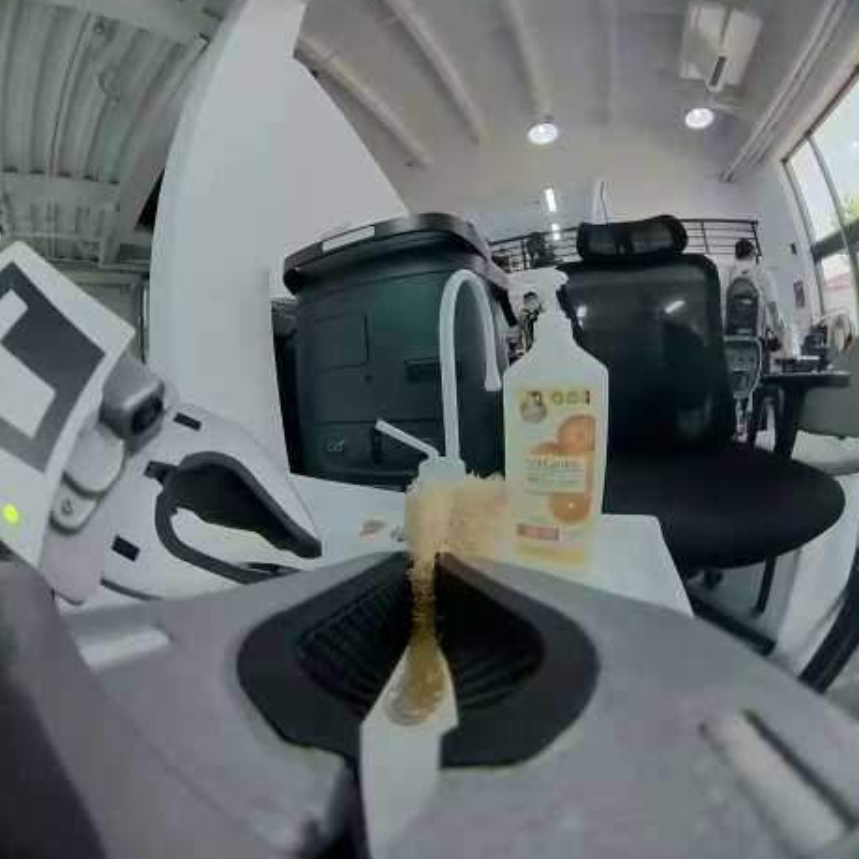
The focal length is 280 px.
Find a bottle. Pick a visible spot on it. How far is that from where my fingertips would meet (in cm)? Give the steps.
Where the fingertips would meet: pixel (411, 545), depth ≈ 10.7 cm
Bottle: pixel (558, 444), depth ≈ 24.6 cm
Forward = object depth - fingertip depth = 24.6 - 10.7 = 13.9 cm
Right of the fingertips ≈ 12.6 cm
Down from the fingertips ≈ -2.3 cm
Straight-line distance = √(forward² + right² + down²) = √(13.9² + 12.6² + (-2.3)²) = 18.9 cm
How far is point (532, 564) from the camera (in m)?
0.272
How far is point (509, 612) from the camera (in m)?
0.062
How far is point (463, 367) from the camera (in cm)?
58.3
